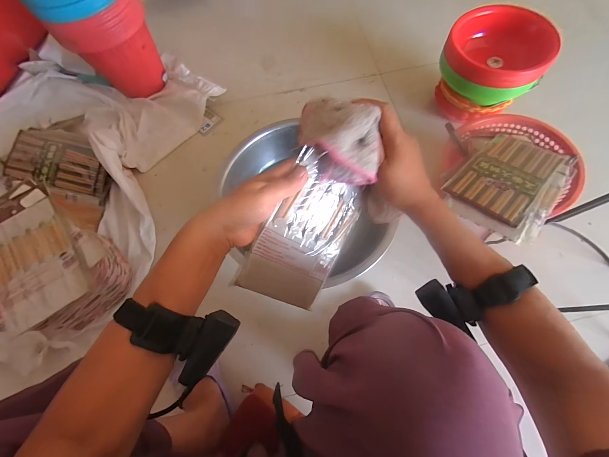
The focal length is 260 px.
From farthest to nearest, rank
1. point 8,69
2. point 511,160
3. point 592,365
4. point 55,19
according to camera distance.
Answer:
point 8,69, point 55,19, point 511,160, point 592,365

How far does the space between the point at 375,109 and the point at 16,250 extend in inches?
23.25

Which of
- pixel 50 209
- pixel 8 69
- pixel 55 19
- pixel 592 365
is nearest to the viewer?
pixel 592 365

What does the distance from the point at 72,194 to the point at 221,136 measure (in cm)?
39.9

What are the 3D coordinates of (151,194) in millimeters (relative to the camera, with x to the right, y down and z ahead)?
(-411, -92, 698)

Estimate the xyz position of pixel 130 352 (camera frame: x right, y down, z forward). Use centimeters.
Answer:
(-14.9, 10.6, 22.4)

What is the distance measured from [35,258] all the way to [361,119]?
0.54 meters

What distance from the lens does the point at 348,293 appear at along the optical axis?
23.34 inches

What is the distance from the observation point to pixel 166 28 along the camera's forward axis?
94.7 centimetres

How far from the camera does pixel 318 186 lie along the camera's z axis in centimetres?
31.3

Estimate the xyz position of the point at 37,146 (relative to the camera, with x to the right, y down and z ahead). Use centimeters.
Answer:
(-71.0, -21.7, 69.3)

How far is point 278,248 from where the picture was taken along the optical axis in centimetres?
31.9

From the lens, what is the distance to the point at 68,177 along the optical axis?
67.3cm

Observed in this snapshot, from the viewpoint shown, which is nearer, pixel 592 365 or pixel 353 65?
pixel 592 365

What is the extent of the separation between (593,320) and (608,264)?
0.14 m

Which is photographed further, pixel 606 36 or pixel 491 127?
pixel 606 36

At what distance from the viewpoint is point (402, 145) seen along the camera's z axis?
290 millimetres

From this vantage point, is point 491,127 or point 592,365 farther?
point 491,127

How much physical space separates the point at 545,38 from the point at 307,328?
846 mm

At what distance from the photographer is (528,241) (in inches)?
16.61

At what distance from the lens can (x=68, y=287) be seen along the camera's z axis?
40.9 centimetres

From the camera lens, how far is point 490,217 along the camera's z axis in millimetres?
433

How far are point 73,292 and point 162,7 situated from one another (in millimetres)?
1063
